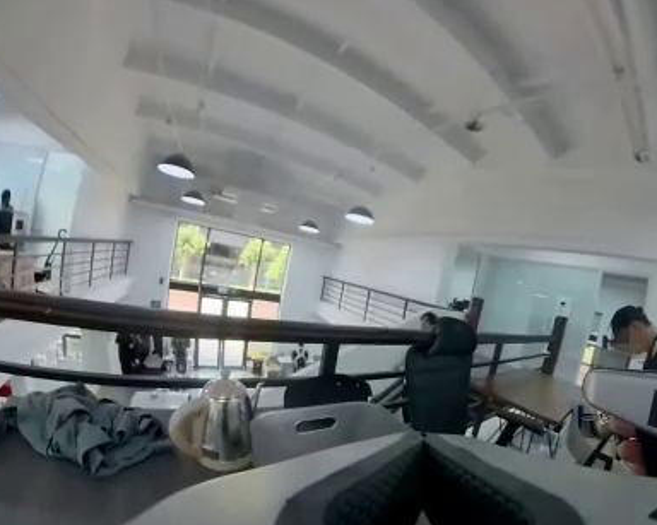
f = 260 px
additional distance point (580, 279) beyond point (433, 82):
1.4 ft
camera range to point (536, 127):
7.7 ft
point (532, 86)–point (433, 248) distance:
10.4 ft
